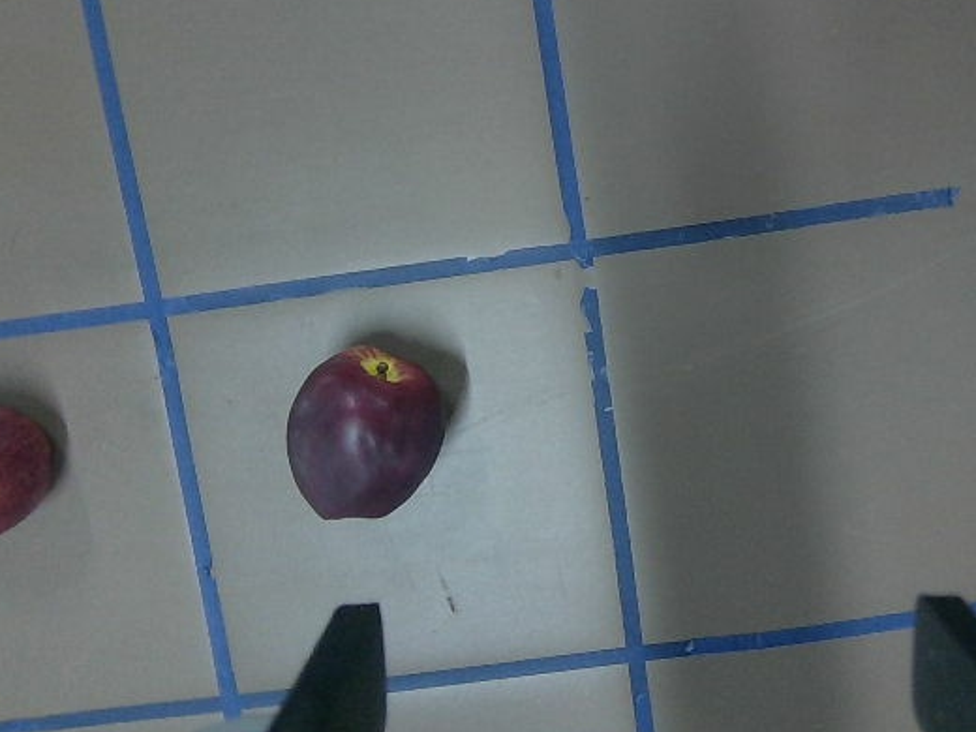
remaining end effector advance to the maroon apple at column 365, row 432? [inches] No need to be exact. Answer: 10 inches.
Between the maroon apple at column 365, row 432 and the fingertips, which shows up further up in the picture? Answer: The maroon apple at column 365, row 432.
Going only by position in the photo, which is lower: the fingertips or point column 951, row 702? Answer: Point column 951, row 702.
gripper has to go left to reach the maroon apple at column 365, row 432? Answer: Yes.
